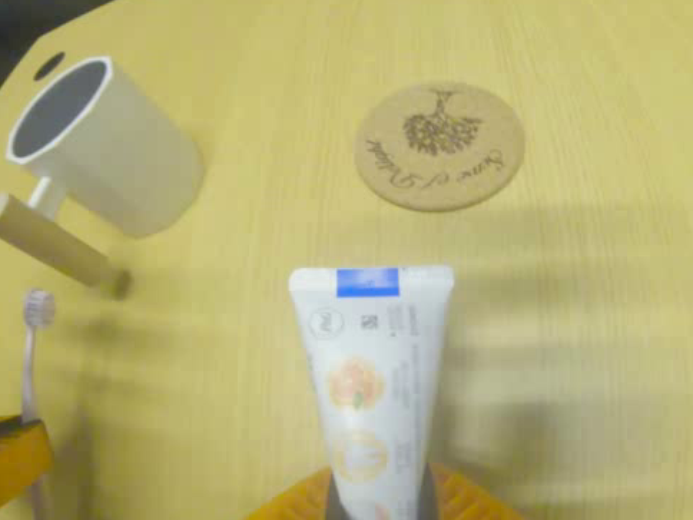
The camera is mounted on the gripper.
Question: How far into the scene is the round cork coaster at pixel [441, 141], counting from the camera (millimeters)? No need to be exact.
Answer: The camera sees the round cork coaster at pixel [441, 141] at a depth of 236 mm.

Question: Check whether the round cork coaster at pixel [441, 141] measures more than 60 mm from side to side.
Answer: Yes.

